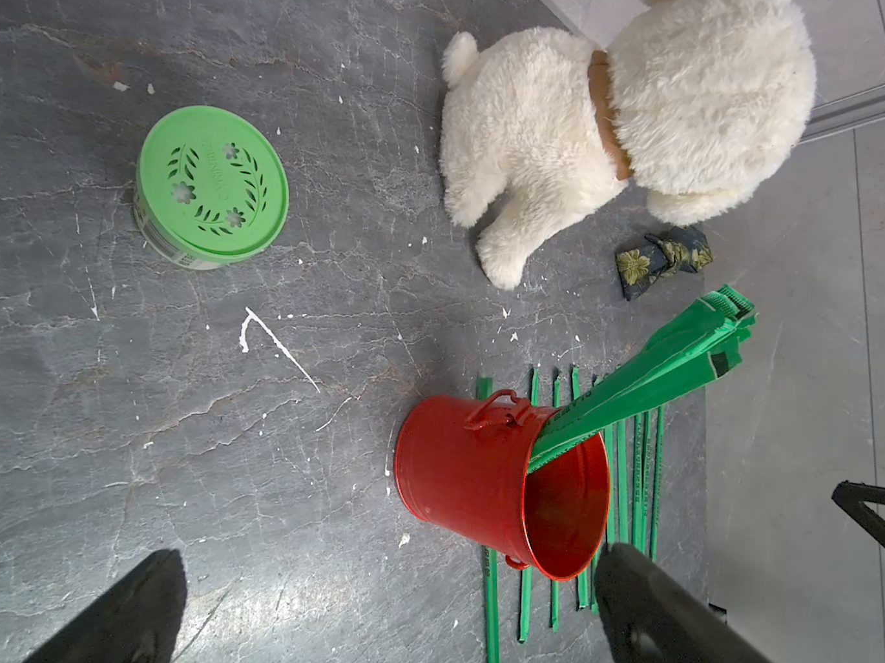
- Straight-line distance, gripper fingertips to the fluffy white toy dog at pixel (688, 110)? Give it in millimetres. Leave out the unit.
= 293
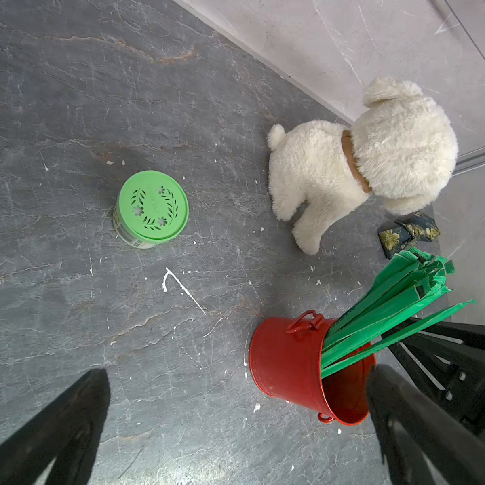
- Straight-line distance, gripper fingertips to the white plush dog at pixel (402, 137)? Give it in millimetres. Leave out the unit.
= 311
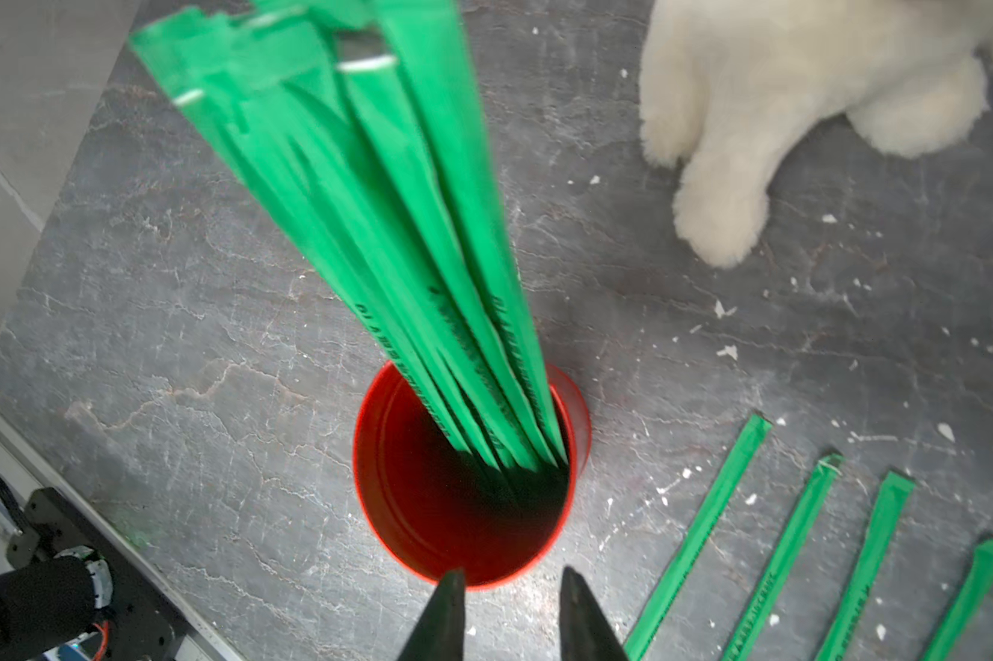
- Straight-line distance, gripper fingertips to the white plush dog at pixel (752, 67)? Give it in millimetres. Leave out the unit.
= 205
